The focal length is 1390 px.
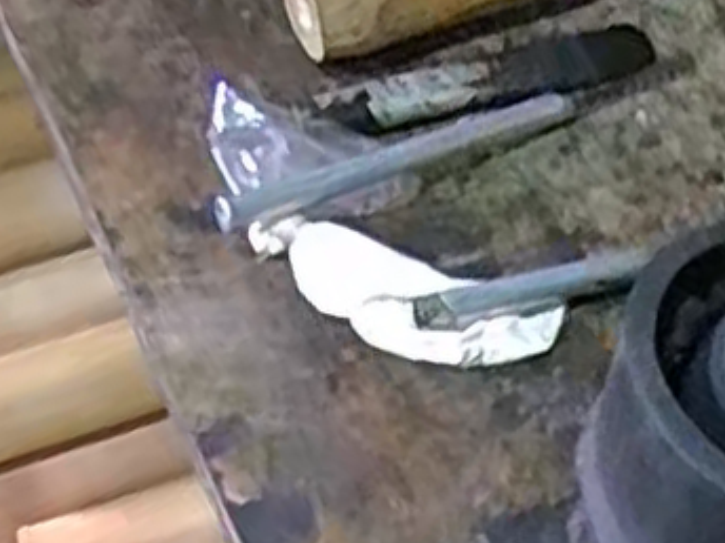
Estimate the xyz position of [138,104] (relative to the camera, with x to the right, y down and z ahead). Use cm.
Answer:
(-9.1, -6.9, 58.1)

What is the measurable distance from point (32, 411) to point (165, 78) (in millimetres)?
476

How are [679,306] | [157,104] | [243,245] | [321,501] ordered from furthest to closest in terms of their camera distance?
[157,104], [243,245], [321,501], [679,306]

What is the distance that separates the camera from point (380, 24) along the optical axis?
574 mm

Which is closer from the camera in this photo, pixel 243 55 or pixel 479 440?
pixel 479 440

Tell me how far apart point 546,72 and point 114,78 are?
0.586ft

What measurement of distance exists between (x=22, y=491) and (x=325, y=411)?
1.938 feet

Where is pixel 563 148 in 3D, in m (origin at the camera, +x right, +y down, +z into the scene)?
(0.082, -0.050, 0.561)

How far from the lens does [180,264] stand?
1.731ft

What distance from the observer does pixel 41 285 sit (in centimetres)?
104.8

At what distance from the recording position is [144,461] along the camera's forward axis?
3.333ft

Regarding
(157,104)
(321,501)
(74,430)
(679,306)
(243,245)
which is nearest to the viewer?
(679,306)

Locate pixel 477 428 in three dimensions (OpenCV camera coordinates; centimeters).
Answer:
(4.0, 5.5, 48.4)

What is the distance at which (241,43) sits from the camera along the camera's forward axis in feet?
1.974

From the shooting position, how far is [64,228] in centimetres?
106.4

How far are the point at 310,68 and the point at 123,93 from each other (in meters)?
0.077

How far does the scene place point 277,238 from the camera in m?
0.525

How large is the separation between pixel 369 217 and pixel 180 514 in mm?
539

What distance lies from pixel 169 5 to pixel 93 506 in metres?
0.508

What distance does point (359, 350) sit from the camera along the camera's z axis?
1.663 feet

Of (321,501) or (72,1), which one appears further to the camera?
(72,1)

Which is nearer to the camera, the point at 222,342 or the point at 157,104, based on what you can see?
the point at 222,342

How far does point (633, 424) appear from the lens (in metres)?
0.387
